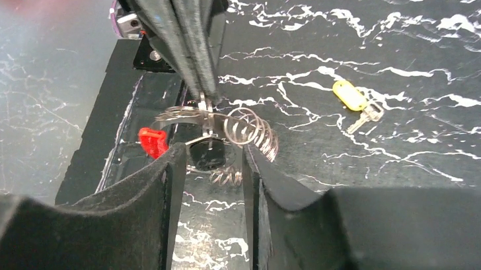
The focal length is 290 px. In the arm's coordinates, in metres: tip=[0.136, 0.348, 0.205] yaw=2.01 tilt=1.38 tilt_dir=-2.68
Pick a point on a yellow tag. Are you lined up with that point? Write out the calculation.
Yellow tag: at (347, 92)
Where the gripper would land if lowered vertically: (218, 161)
Offset right in the image ≈ 0.137 m
Offset up in the image ≈ 0.139 m
Image right, in the arm's axes = (cos(yaw), sin(yaw)) = (cos(2.01), sin(2.01)) = (-0.425, 0.905)
Image up, in the arm's axes = (-sin(yaw), cos(yaw)) = (-0.905, -0.425)
Move = offset right · image right + offset up · image up = 0.137 · (-0.425, 0.905) + 0.139 · (-0.905, -0.425) = (-0.184, 0.065) m
Target = tip + move = (0.136, 0.348) + (-0.184, 0.065) = (-0.048, 0.413) m
Length of the move = √((-0.184)² + 0.065²) = 0.195 m
Lined up (within 0.02 m)? 0.195 ≥ 0.02, so no
